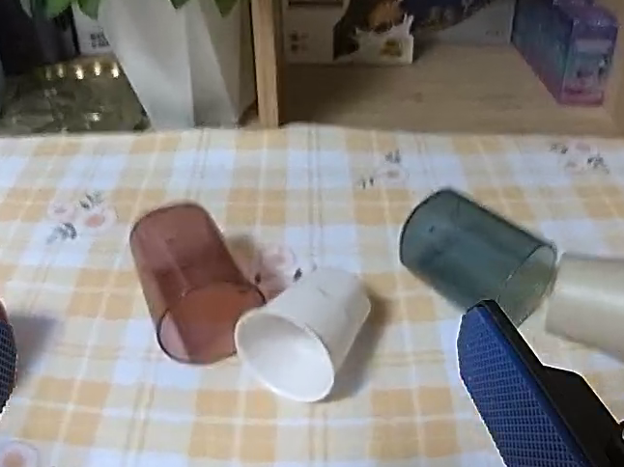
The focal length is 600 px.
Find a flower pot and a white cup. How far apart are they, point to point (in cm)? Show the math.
Flower pot: pixel (184, 57), depth: about 56.5 cm
White cup: pixel (314, 310), depth: about 32.0 cm
Offset in the image plane: about 20.2 cm
Depth offset = 56.5 - 32.0 = 24.5 cm
Straight-line distance = sqrt(offset in the image plane^2 + depth offset^2) = sqrt(20.2^2 + 24.5^2) = 31.8 cm
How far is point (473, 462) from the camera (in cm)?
28.3
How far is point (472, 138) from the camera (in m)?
0.560
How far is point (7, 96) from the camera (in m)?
0.760
